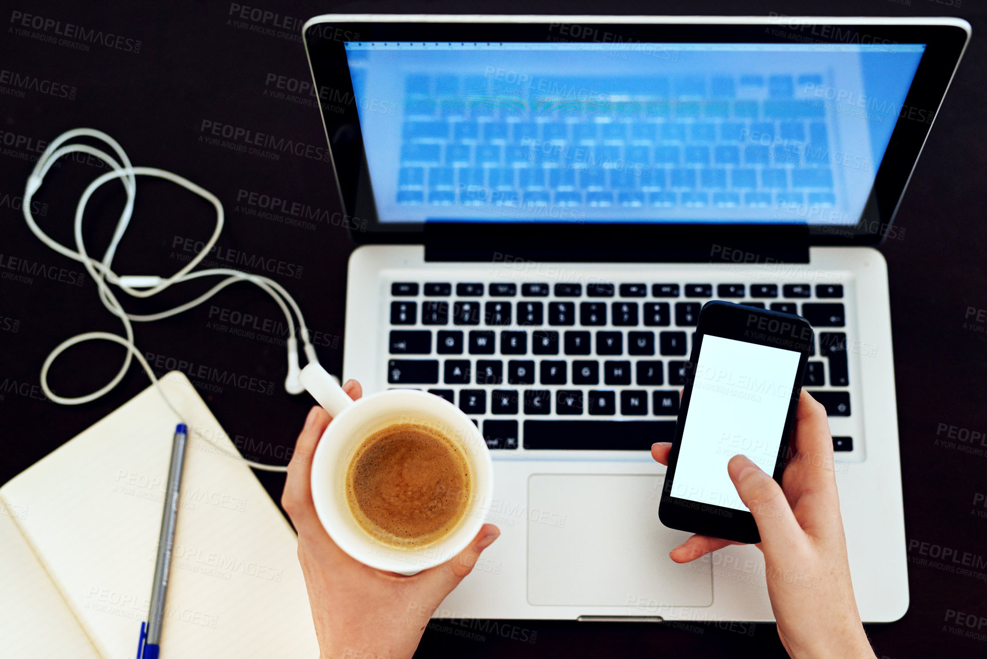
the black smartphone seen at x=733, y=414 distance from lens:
18.4 in
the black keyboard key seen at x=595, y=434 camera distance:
19.2 in
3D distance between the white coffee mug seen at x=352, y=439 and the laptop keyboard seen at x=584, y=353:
5.7 in
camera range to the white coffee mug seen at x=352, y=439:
16.9 in
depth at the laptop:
19.9 in
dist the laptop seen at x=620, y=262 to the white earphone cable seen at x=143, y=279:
11.3 in
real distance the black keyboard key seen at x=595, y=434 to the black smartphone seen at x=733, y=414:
3.0 in
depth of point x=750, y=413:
18.4 in
